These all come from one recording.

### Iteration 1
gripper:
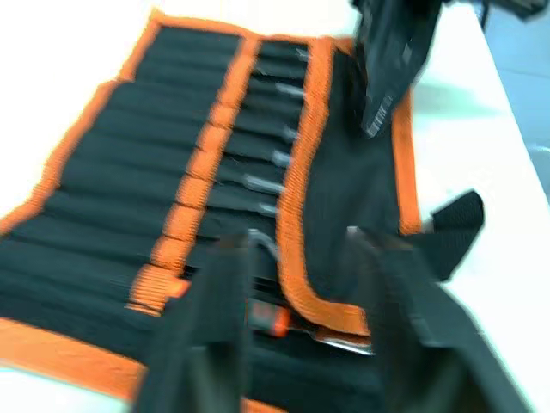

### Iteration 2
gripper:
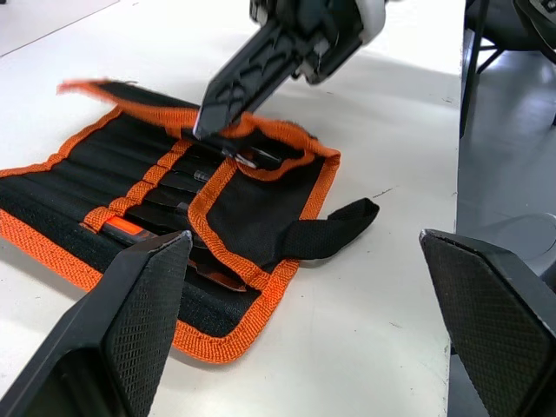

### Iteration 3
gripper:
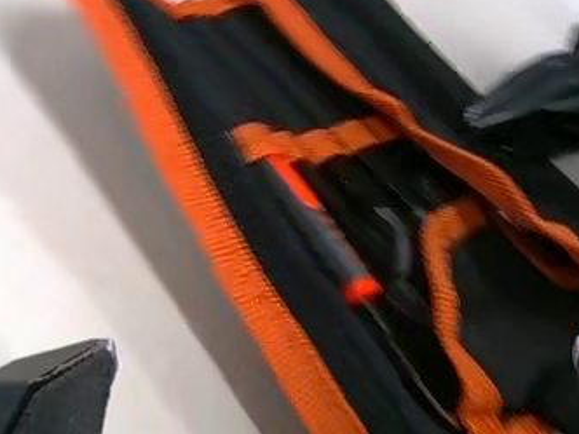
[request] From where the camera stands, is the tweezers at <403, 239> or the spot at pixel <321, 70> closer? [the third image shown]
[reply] the tweezers at <403, 239>
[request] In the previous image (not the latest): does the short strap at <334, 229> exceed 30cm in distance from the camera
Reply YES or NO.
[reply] NO
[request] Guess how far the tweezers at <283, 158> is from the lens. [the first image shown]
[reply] 16.2cm
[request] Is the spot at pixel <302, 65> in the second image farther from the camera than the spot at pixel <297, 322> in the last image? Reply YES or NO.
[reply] YES
